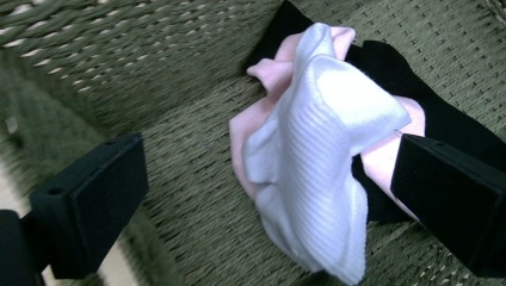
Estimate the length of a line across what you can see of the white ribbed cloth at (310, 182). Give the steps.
Real size: about 12.3 cm
Edge pixels: (289, 255), (347, 64)
Size in the image = sqrt((347 - 289)^2 + (255 - 64)^2) = 200 px
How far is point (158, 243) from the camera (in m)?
0.19
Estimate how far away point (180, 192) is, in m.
0.21
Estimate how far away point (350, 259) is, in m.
0.15
